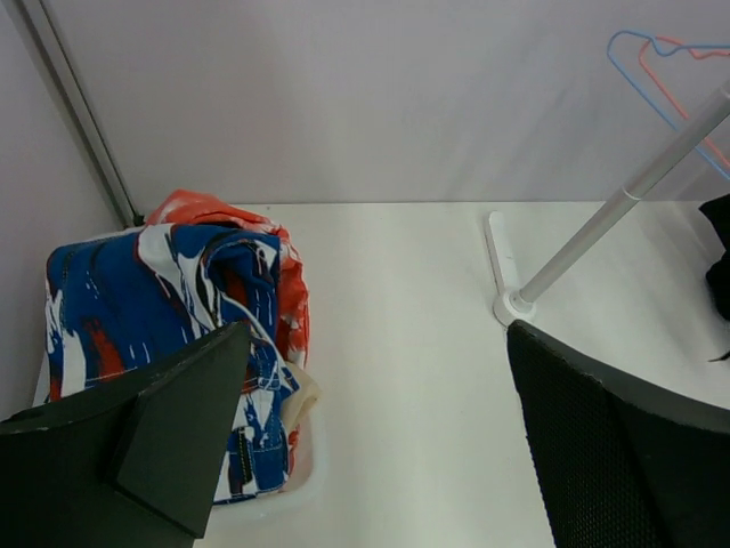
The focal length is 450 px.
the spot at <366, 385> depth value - 57.5 centimeters.
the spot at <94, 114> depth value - 57.1 centimeters.
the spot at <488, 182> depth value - 76.9 centimeters.
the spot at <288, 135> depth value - 63.9 centimeters.
